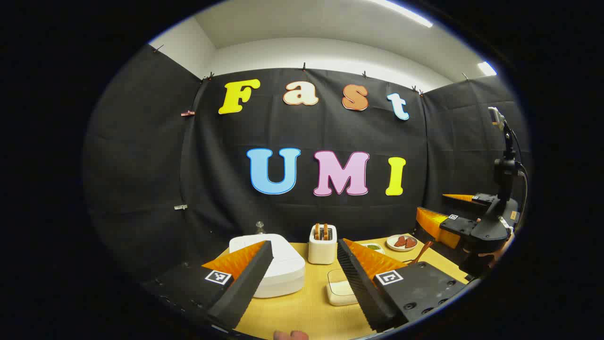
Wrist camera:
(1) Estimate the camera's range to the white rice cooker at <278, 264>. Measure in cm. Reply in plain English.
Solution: The distance between the lens and the white rice cooker at <278, 264> is 38.4cm.
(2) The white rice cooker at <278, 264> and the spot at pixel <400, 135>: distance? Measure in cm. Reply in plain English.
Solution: From the white rice cooker at <278, 264> to the spot at pixel <400, 135> it is 113.3cm.
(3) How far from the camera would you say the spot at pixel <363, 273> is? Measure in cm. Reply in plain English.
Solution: The distance between the lens and the spot at pixel <363, 273> is 6.7cm.
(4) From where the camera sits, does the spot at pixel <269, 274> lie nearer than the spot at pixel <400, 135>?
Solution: yes
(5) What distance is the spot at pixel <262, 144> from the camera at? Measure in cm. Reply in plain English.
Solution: In this image, the depth of the spot at pixel <262, 144> is roughly 88.8cm.
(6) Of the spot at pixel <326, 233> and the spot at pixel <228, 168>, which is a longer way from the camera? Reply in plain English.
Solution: For the spot at pixel <326, 233> versus the spot at pixel <228, 168>, the deeper object is the spot at pixel <228, 168>.
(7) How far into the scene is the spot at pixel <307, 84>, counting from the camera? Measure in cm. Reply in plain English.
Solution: From where the picture was taken, the spot at pixel <307, 84> is about 89.5cm away.
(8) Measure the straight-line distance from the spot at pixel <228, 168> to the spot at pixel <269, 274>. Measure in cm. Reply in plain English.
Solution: The spot at pixel <269, 274> lies at a distance from the spot at pixel <228, 168> of about 74.9cm.
